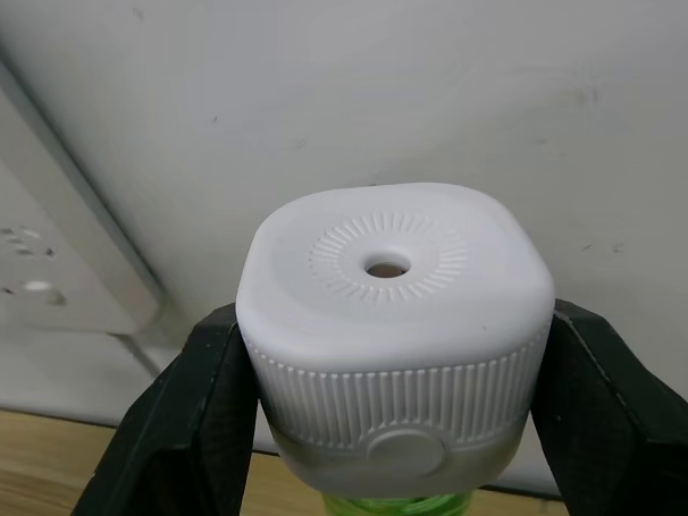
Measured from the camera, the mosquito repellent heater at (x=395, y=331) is 66 mm away.
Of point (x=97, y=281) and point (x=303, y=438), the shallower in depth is point (x=303, y=438).
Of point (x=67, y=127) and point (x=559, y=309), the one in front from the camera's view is point (x=559, y=309).
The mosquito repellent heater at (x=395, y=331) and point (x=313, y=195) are 50 mm apart.
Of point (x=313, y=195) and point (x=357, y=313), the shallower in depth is point (x=357, y=313).
